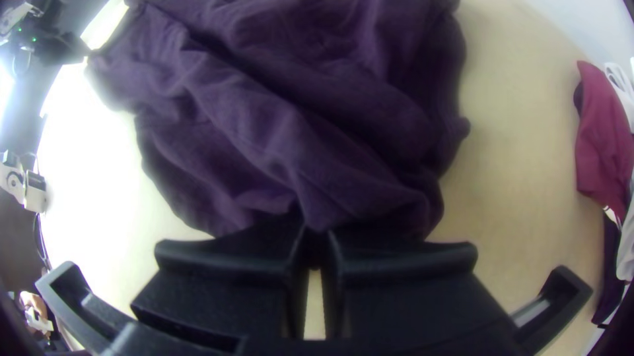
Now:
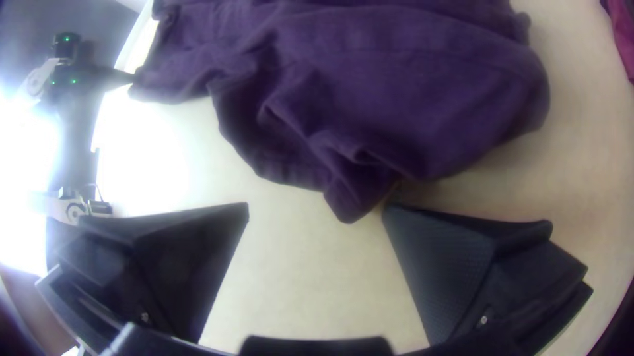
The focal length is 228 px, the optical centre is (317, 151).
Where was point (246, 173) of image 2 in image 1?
[153, 207]
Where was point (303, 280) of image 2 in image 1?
hidden
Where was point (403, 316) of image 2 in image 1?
out of view
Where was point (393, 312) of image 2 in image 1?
out of view
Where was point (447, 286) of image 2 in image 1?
on the gripper
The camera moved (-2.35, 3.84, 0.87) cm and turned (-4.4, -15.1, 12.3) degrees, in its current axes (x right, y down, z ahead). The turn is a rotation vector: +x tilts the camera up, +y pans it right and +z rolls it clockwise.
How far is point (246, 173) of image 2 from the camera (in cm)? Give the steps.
Match in image 1: (153, 207)
Lens distortion: too large to triangulate
Estimated depth ≈ 16.1 cm
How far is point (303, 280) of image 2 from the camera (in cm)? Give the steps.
Match in image 1: hidden, so can't triangulate
Estimated depth ≈ 12.8 cm
